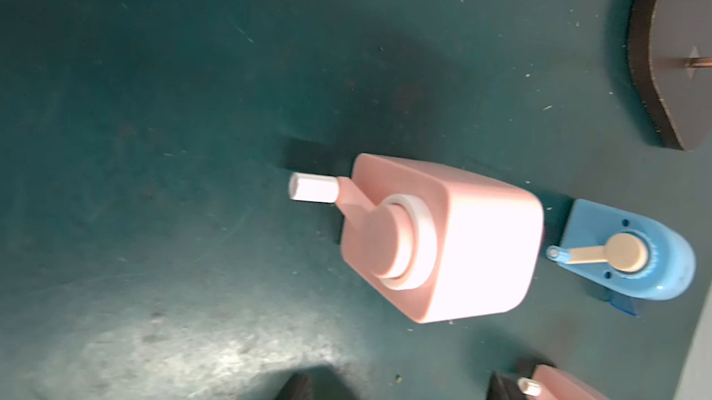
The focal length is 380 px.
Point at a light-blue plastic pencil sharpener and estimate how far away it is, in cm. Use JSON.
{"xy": [617, 247], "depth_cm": 27.7}
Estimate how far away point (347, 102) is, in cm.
18.7
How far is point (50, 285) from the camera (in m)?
0.135
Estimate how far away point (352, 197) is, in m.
0.167
